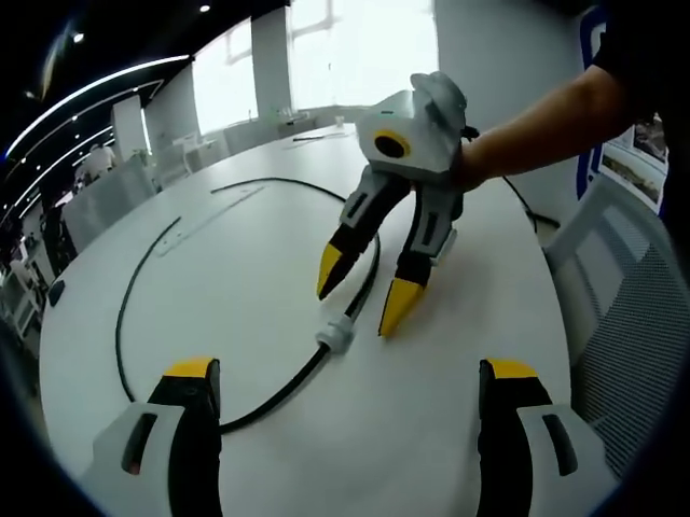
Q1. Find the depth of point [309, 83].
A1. 2.163 m

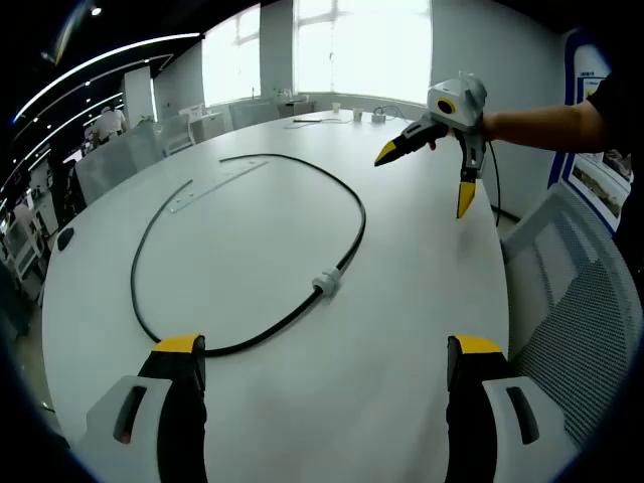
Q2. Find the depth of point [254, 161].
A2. 0.547 m

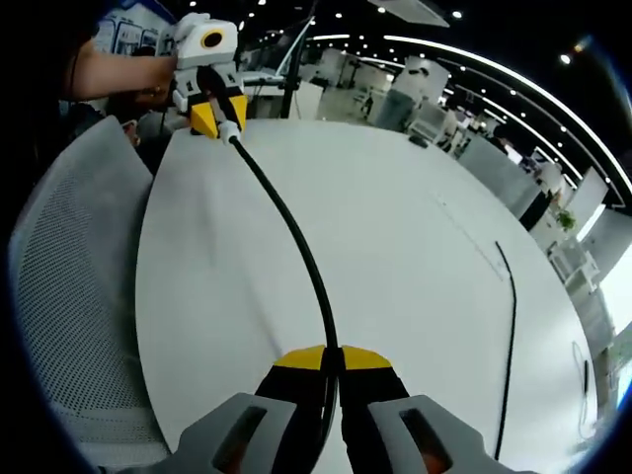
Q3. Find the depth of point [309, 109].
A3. 1.838 m

